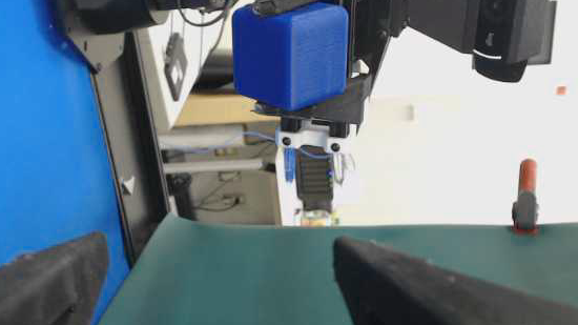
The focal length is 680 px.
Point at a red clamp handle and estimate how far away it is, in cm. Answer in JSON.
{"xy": [529, 196], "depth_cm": 94.5}
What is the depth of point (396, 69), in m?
2.704
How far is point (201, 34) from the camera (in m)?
1.419
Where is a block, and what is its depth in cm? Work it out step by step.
Position in the image: (291, 55)
Edge pixels: (234, 60), (347, 54)
Apparent size = sqrt((347 - 234)^2 + (60 - 54)^2) = 113 px
Physical size ≈ 5.3 cm
Distance = focal length * physical size / apparent size = 680 * 5.3 / 113 = 31.9 cm
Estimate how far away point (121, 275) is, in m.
0.856
